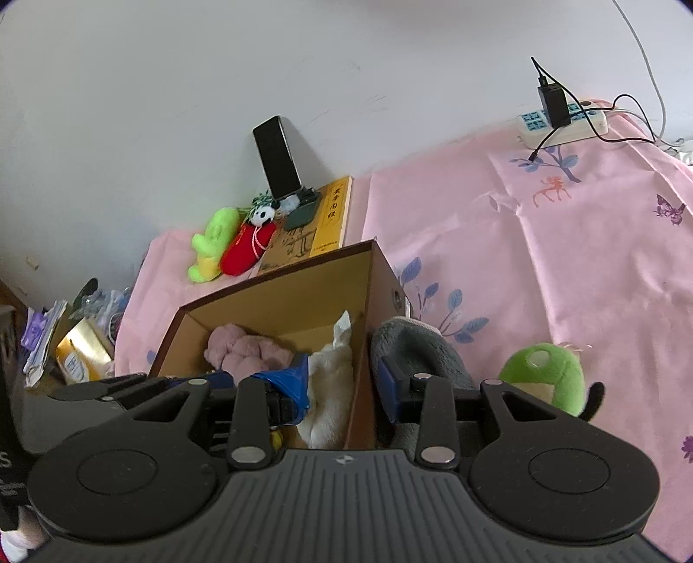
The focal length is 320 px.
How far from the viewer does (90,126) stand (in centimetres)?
55.7

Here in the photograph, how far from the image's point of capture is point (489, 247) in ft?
1.177

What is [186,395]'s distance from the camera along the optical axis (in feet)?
0.279

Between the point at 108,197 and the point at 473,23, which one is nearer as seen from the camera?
the point at 473,23

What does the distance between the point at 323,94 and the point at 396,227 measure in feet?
0.968

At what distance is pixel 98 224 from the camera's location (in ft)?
2.686

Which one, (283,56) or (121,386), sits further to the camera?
(283,56)

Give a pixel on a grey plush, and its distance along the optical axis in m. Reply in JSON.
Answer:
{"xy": [416, 347], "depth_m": 0.213}

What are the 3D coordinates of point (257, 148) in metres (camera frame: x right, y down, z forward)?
(-0.177, -0.272, 0.591)

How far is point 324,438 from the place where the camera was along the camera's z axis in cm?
25.3

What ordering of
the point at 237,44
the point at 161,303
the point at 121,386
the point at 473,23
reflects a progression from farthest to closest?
the point at 161,303 → the point at 237,44 → the point at 473,23 → the point at 121,386

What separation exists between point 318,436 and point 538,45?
673 millimetres

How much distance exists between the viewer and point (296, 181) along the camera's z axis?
0.586 m

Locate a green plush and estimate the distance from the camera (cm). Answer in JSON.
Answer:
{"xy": [546, 373], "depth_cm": 17.4}

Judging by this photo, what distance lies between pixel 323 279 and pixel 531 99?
513 millimetres

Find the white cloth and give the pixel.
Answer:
(334, 368)

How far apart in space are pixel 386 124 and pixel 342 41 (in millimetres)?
181

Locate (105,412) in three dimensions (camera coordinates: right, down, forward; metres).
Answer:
(-0.125, 0.067, 0.123)

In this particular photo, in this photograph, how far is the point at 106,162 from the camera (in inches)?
25.36

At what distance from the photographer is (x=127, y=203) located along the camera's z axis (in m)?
0.746
